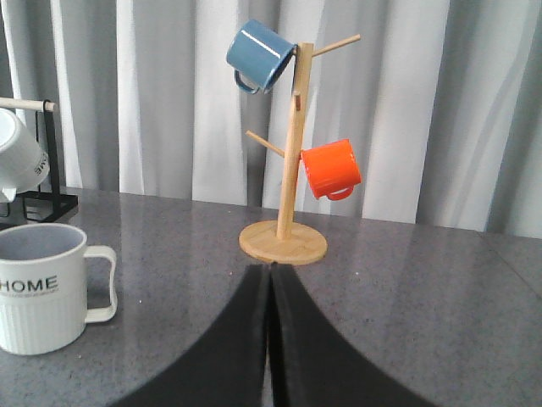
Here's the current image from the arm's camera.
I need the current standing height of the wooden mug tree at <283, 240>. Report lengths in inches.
approx. 10.7 in
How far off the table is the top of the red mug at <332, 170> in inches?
approx. 6.2 in
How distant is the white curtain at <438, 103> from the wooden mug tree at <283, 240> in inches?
approx. 13.8 in
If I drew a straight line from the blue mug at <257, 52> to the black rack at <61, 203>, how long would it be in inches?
approx. 15.9 in
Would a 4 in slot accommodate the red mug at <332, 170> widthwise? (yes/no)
yes
